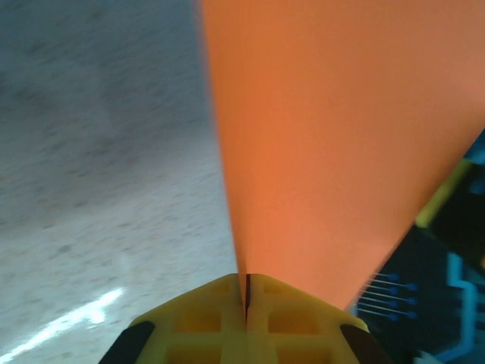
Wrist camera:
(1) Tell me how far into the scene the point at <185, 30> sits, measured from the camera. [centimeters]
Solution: 23.8
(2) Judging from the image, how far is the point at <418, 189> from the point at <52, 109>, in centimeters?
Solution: 23.7
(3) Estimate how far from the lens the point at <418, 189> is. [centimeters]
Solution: 20.8
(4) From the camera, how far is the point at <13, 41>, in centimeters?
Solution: 14.2
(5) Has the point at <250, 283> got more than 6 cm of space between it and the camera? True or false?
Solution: True.
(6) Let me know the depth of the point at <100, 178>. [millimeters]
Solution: 181
